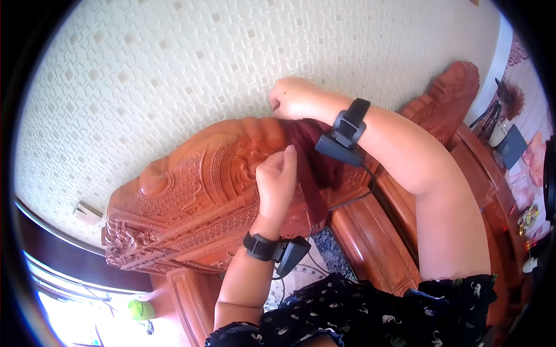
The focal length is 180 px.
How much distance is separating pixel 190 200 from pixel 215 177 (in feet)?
0.24

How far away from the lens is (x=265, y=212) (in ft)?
0.84

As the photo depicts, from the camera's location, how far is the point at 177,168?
228 mm

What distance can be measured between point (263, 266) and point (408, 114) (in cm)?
55.6

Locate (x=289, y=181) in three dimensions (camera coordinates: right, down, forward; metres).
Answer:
(0.003, 0.002, 0.259)

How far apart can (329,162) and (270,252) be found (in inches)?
6.81

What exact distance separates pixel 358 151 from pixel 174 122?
297 millimetres

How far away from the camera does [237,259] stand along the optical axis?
253mm

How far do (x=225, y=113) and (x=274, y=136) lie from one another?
0.10 m

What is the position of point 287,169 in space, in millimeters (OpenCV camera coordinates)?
(-1, -17, 262)

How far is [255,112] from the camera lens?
0.31 metres

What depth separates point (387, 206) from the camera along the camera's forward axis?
0.73 metres

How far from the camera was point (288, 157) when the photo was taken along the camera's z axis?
26.8 centimetres

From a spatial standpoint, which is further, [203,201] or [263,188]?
[203,201]

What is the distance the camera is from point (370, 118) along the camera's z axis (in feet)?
0.59

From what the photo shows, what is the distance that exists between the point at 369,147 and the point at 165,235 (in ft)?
1.42

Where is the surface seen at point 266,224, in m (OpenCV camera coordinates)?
(-0.030, 0.065, 0.253)

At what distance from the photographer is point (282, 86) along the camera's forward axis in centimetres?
22.9

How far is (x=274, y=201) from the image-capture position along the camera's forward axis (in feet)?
0.83
